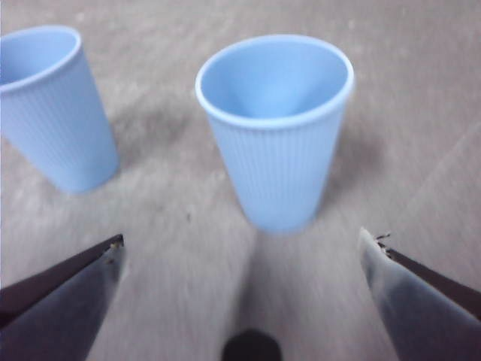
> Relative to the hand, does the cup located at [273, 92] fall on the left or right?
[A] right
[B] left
A
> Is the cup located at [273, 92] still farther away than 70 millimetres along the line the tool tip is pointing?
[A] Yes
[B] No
A
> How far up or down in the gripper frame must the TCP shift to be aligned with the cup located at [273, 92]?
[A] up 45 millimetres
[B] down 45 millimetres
A
